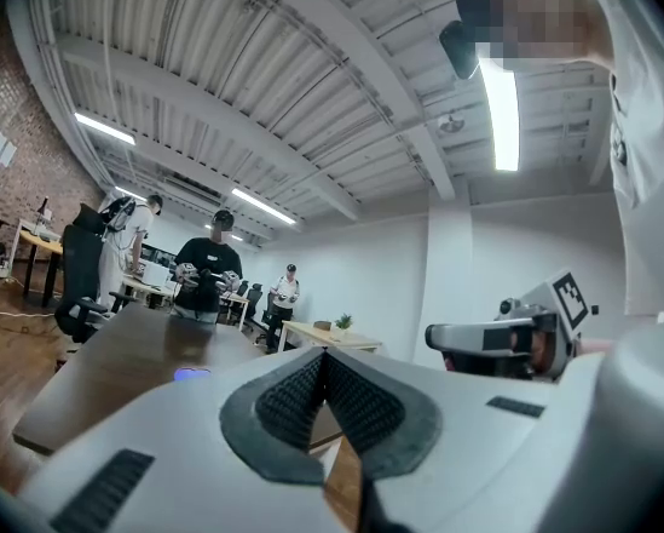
Q1. Find the distance between pixel (283,288) and the camera. Reply in plain English.
A1. Close to 322 cm.

Q2. What's the range from the camera to pixel (318,107)? Reply in plain English.
A2. I'd estimate 154 cm.

Q3. closest to cam between pixel (323,316) and pixel (363,310)? Reply in plain English.
A3. Closer: pixel (363,310)

Q4. How far is pixel (180,108) from me, looking through this camera? Reply in plain English.
A4. Pixel (180,108) sits about 121 cm away.

